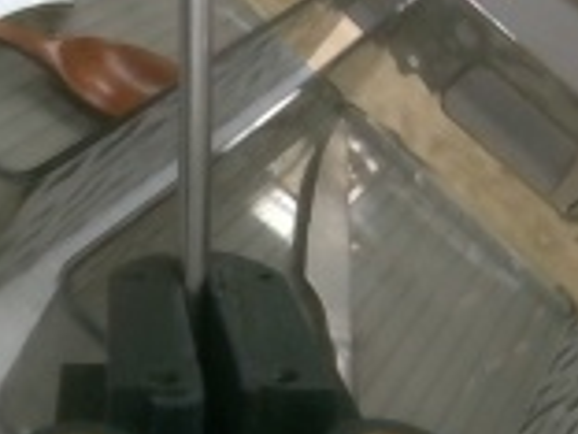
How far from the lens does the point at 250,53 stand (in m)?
0.290

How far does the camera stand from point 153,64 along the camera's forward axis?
328 millimetres

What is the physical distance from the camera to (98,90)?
308 millimetres

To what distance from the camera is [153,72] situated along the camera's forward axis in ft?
1.065

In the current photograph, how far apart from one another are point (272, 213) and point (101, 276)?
154 mm

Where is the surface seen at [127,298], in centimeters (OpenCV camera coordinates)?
(-1.9, 1.0, 9.4)

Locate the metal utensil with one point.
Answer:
(187, 98)

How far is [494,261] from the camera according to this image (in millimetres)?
411

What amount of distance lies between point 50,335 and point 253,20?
265 mm

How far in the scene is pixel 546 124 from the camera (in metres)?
0.388

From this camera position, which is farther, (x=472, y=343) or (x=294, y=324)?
(x=472, y=343)

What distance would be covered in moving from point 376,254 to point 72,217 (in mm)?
153

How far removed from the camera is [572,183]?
0.394 meters

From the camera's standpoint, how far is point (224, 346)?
0.280 ft

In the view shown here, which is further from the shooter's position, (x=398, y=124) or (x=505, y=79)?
(x=398, y=124)

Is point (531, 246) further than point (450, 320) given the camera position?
Yes

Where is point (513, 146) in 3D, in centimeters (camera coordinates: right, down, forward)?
(9.9, -3.1, 39.9)

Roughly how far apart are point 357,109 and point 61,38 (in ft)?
0.537
